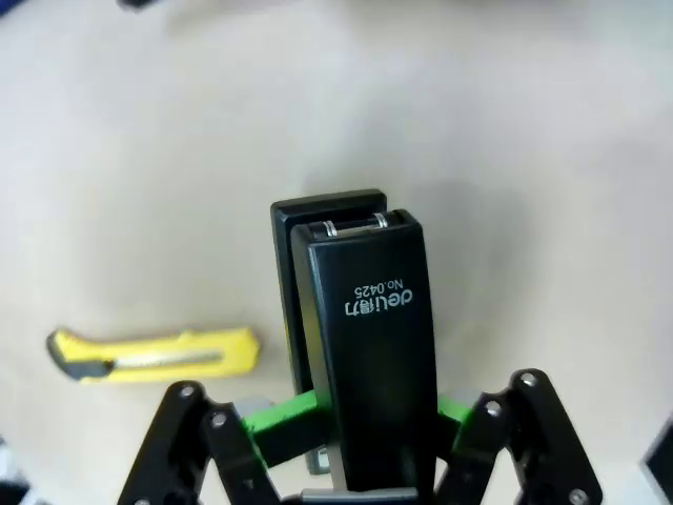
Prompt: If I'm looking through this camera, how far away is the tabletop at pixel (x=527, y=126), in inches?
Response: roughly 5.8in

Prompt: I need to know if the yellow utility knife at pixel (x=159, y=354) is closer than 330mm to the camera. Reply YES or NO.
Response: YES

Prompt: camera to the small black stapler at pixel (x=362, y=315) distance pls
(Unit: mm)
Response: roughly 93mm

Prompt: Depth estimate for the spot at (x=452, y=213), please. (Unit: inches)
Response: roughly 6.4in

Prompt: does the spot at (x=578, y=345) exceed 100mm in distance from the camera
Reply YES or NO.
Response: YES

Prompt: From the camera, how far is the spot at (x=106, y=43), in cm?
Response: roughly 14.0cm

